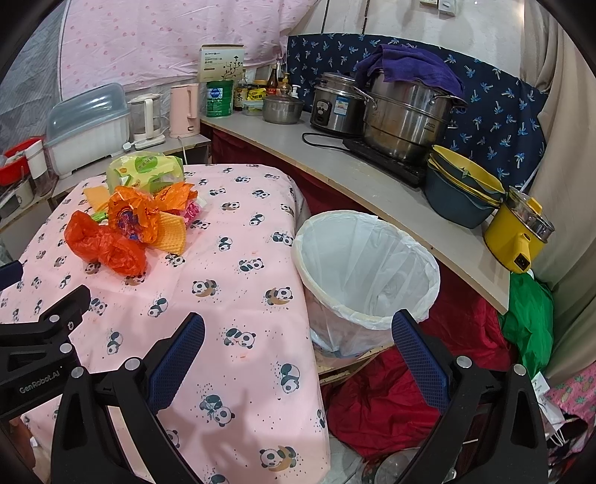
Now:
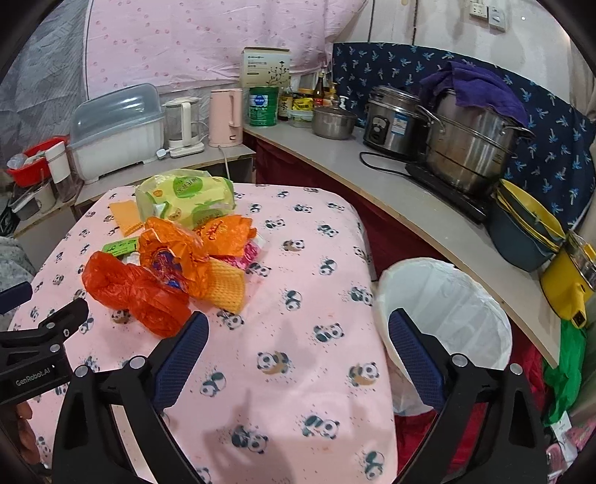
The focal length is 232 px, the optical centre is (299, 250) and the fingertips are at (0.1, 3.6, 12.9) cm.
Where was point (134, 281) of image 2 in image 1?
[103, 234]
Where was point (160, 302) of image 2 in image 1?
[121, 244]
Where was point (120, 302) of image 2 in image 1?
[92, 251]
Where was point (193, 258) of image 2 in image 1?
[147, 212]
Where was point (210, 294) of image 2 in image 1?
[160, 241]
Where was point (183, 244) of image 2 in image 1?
[139, 199]
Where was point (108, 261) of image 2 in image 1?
[84, 220]
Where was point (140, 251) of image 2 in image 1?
[108, 213]
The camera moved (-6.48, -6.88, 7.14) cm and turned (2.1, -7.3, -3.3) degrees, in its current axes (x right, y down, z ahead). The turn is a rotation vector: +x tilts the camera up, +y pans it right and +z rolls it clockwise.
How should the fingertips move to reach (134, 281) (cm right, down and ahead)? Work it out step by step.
Same point in image 1: (103, 234)
Lens distortion: too large to triangulate
Depth by eye ≈ 23.0 cm
Right of the camera ≈ -20.4 cm
Down from the camera ≈ 3.9 cm
From the fingertips = (right, down, depth) - fingertips = (-20.4, 3.9, 23.0) - (0.1, 3.6, 12.9) = (-20.5, 0.3, 10.1) cm
Between the fingers? no
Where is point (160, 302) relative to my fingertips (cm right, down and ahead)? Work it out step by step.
Same point in image 1: (121, 244)
Lens distortion: too large to triangulate
Depth by eye ≈ 21.5 cm
Right of the camera ≈ -15.2 cm
Down from the camera ≈ 5.7 cm
From the fingertips = (right, down, depth) - fingertips = (-15.2, 5.7, 21.5) - (0.1, 3.6, 12.9) = (-15.3, 2.1, 8.6) cm
Between the fingers? no
